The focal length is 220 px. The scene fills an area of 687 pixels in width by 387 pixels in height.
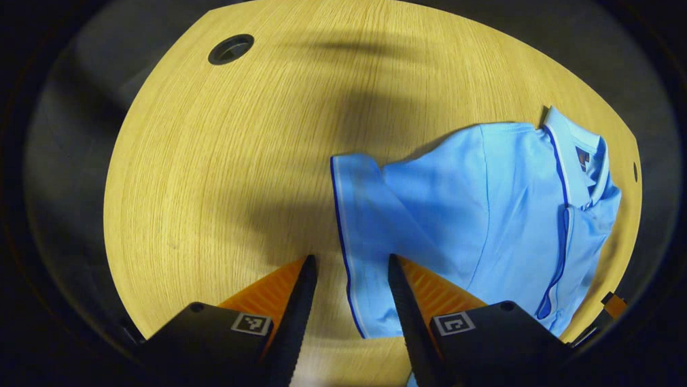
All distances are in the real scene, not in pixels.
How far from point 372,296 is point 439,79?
0.701 feet

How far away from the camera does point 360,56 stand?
6.42 inches

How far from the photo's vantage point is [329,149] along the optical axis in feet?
0.507

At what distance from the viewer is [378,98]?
0.159 metres

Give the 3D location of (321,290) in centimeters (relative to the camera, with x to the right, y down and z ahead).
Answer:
(-1.7, 8.1, 14.6)

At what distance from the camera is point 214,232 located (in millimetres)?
150

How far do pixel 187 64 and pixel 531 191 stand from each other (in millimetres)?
403

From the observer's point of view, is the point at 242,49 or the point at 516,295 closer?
the point at 516,295

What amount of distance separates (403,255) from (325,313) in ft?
0.262

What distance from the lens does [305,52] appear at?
0.164 m

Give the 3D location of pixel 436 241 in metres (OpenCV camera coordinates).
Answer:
(0.068, 0.041, 0.147)

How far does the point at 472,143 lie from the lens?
150 millimetres

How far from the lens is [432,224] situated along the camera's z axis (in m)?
0.148

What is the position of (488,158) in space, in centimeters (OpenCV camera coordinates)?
(12.0, -3.2, 15.0)

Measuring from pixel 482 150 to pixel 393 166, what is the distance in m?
0.081

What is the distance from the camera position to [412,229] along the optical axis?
148mm

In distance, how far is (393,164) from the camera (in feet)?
0.500

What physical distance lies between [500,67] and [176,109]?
0.364m

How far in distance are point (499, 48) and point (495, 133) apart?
0.544 feet
